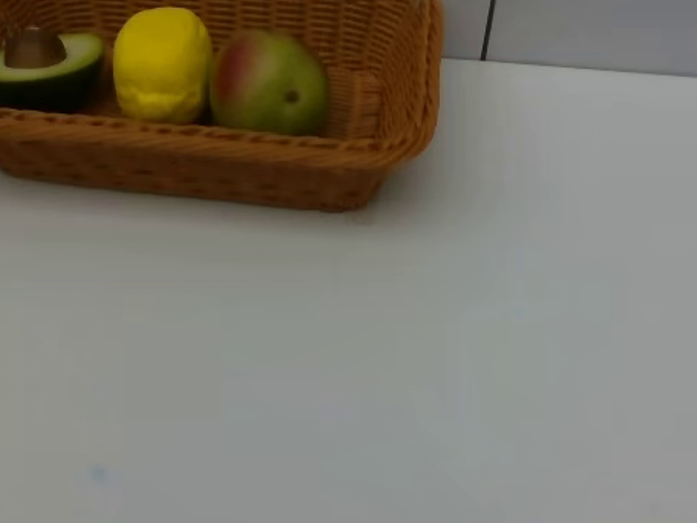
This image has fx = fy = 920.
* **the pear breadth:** 6.4 cm
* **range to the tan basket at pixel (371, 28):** 60.3 cm
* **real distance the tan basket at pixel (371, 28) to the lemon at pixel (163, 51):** 15.5 cm
